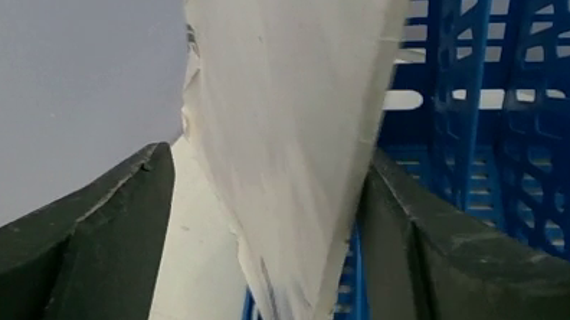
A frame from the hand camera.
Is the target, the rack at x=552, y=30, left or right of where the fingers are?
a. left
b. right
b
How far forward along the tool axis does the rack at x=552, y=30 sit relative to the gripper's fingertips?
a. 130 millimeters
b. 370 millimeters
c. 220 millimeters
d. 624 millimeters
a
